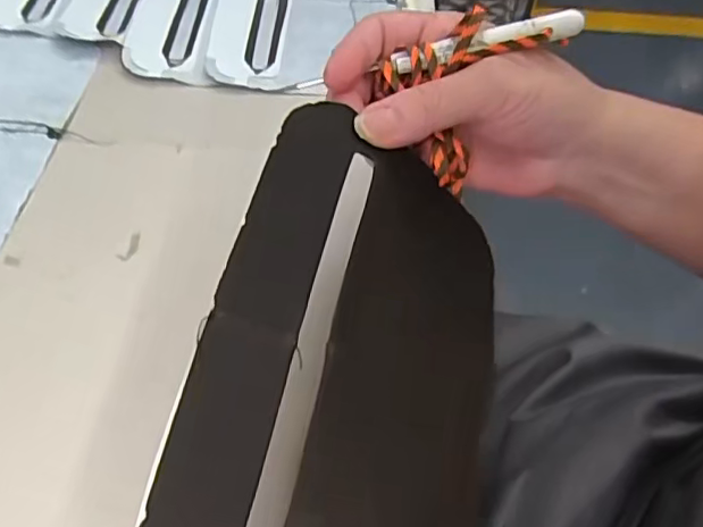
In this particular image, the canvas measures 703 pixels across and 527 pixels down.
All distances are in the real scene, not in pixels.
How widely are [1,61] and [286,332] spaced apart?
13.17 inches

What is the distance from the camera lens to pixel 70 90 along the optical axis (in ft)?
1.382

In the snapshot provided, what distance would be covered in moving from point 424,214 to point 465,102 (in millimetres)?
52

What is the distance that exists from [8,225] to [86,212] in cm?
4.2

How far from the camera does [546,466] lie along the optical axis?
45.1 centimetres

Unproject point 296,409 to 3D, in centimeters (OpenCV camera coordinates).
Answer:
(-1.9, 4.9, 22.6)

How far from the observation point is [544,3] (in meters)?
1.943

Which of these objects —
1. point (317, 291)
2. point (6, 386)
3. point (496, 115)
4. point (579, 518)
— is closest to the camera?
point (317, 291)

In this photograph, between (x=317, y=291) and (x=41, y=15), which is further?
(x=41, y=15)

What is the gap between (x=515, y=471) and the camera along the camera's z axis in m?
0.462

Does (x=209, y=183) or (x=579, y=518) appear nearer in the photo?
(x=209, y=183)

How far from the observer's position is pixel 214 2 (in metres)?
0.474

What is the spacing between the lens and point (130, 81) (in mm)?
430

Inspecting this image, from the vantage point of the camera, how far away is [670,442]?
1.478 feet

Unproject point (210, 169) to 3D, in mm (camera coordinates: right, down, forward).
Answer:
(-84, -56, 385)

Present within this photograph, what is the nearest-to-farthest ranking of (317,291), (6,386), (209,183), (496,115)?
(317,291)
(496,115)
(6,386)
(209,183)

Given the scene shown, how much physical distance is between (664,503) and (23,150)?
43.7cm

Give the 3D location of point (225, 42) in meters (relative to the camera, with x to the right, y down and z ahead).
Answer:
(-0.087, -0.152, 0.439)

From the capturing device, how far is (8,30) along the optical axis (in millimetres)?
452

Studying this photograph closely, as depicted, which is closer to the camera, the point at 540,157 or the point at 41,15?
the point at 540,157

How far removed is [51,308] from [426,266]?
192mm

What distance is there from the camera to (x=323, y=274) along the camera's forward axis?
0.239 meters

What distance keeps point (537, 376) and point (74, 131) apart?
38.4 cm
